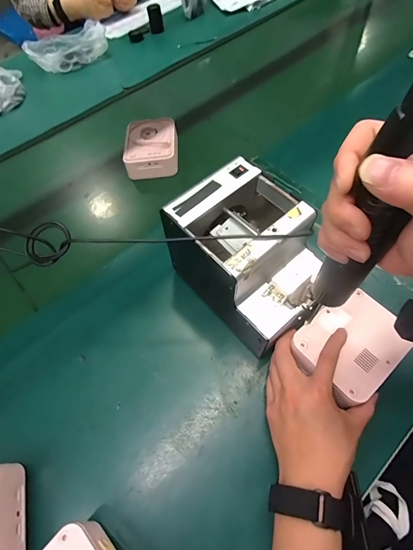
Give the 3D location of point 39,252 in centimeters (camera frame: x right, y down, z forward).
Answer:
(-18.1, -2.5, 34.0)

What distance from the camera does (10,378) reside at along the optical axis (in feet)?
1.346

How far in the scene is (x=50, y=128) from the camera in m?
0.745

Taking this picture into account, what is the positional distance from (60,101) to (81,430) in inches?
30.71

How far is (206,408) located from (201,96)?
2.399 ft

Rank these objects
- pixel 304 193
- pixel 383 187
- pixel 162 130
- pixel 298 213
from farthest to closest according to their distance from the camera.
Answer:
pixel 162 130 > pixel 304 193 > pixel 298 213 > pixel 383 187

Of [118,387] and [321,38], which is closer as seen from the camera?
[118,387]

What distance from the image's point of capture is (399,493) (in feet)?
1.317

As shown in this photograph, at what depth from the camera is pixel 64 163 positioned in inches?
30.32

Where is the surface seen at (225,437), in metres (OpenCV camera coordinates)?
(0.022, 0.191, 0.368)

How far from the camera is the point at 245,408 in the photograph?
383mm

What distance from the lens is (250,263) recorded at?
31.3cm

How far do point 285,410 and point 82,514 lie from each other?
24.6cm

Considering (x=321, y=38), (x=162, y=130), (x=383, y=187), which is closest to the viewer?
(x=383, y=187)

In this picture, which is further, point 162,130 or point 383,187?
point 162,130

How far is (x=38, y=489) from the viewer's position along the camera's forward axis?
34.3 cm

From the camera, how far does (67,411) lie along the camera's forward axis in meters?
0.385

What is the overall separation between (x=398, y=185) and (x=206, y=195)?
23.2 cm

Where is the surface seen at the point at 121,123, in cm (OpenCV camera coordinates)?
(-21.4, -38.0, 78.5)

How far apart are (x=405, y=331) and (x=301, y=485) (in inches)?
6.51

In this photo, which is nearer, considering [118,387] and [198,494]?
[198,494]

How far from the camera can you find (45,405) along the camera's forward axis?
386mm

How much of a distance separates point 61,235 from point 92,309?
171 millimetres
